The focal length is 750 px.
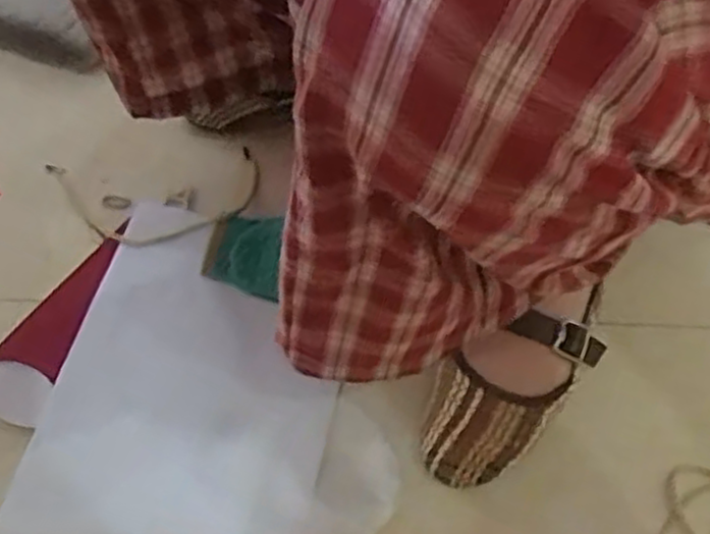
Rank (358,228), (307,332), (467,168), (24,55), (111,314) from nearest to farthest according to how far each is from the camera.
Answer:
(467,168) → (358,228) → (307,332) → (111,314) → (24,55)

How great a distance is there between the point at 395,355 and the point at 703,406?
0.284 meters

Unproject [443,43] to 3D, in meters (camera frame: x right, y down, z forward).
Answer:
(0.023, -0.058, 0.196)

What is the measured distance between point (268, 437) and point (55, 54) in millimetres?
468

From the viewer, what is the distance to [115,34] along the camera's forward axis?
0.563 m

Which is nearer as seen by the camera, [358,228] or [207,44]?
[358,228]

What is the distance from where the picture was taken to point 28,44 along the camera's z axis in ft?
2.484

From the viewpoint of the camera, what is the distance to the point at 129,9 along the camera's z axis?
0.554 m

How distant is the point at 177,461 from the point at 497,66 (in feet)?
1.352

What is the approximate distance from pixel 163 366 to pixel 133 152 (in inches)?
9.19

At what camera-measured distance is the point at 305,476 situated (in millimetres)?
523

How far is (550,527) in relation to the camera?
50.0 cm

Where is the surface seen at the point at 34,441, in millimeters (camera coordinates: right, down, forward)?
(-232, 126, 539)

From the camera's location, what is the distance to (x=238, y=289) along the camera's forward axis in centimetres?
60.8

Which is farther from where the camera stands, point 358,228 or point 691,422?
point 691,422

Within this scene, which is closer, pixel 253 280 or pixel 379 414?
pixel 379 414

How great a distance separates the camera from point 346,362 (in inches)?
17.46

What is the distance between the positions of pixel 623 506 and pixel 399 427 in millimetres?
164

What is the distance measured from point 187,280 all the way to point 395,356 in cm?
23.7

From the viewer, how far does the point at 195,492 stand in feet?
1.681

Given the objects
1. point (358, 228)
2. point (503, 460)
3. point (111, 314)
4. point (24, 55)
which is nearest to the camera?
point (358, 228)

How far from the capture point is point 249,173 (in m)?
0.700

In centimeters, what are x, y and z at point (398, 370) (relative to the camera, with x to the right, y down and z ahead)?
(2.7, 6.3, 45.9)
